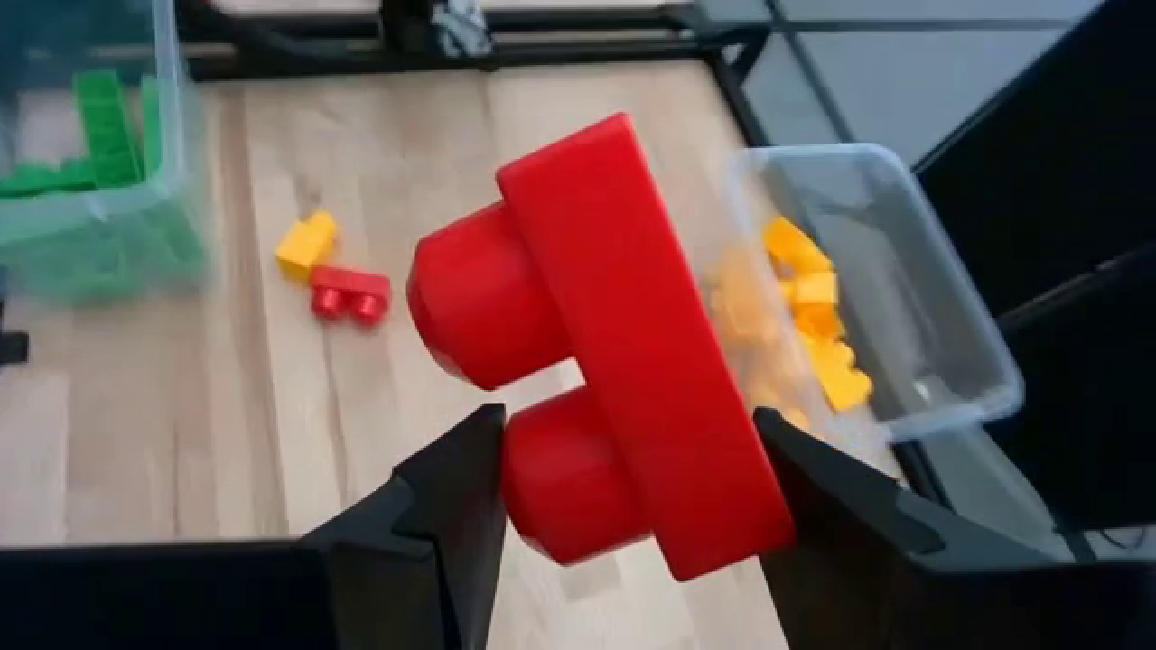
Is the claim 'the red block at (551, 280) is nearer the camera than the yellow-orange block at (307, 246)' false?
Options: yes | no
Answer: no
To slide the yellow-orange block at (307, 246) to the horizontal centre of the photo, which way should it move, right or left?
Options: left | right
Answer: right
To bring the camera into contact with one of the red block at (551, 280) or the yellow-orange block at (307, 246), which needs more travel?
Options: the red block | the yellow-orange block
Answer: the yellow-orange block
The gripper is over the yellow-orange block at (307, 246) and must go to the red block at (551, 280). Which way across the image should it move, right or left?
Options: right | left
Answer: right
